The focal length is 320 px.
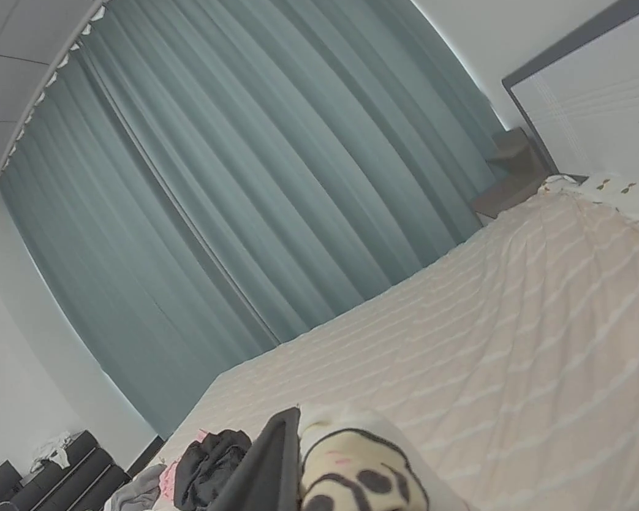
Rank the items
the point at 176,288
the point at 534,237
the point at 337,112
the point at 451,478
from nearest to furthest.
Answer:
the point at 451,478 → the point at 534,237 → the point at 337,112 → the point at 176,288

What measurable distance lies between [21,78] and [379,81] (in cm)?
246.8

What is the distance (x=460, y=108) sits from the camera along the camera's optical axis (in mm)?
1402

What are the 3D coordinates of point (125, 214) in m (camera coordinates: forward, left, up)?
(1.873, 1.287, 0.266)

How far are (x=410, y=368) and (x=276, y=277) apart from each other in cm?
114.6

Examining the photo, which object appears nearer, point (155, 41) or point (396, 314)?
point (396, 314)

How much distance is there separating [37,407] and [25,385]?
0.216m

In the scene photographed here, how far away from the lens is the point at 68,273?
2127mm

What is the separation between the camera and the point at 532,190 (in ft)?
3.860

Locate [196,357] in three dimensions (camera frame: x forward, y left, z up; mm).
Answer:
(2077, 851, -723)

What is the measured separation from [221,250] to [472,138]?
58.43 inches

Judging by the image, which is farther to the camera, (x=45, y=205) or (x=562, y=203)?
(x=45, y=205)

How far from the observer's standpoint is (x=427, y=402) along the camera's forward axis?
2.007 ft

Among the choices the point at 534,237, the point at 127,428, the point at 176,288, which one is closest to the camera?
the point at 534,237

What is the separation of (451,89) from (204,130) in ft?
4.326

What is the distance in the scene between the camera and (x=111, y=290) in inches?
81.57

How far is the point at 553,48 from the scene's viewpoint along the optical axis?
25.29 inches

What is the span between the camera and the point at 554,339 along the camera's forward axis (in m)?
0.477

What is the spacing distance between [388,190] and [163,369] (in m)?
2.039

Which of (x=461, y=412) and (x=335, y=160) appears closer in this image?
(x=461, y=412)

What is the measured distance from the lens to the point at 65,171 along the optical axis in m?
1.886

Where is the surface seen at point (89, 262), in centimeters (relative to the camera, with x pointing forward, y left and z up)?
(205.0, 173.5, -6.5)

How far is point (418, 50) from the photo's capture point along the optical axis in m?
1.349
